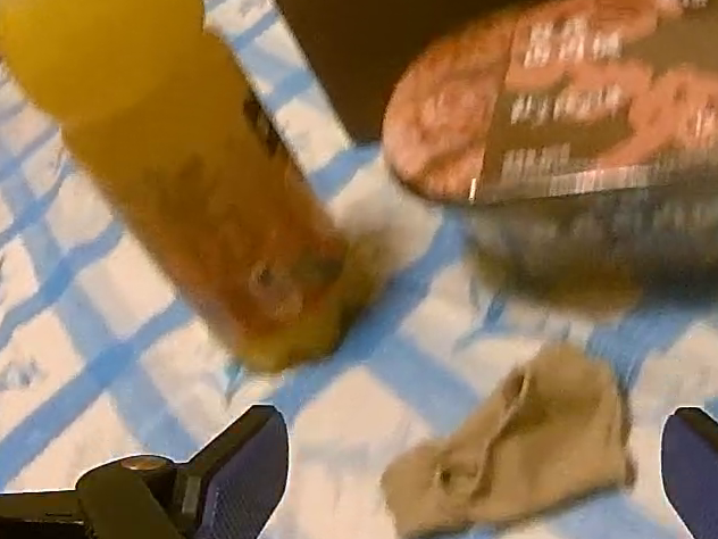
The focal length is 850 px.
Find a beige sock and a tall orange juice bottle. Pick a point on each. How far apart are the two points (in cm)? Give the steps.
Beige sock: at (549, 436), depth ≈ 30.9 cm
Tall orange juice bottle: at (101, 35), depth ≈ 29.7 cm
Offset in the image plane ≈ 22.7 cm
Depth offset = 30.9 − 29.7 = 1.2 cm
Total distance = √(offset in the image plane² + depth offset²) = √(22.7² + 1.2²) = 22.7 cm
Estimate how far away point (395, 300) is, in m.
0.416
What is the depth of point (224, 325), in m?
0.388
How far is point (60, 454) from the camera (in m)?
0.412
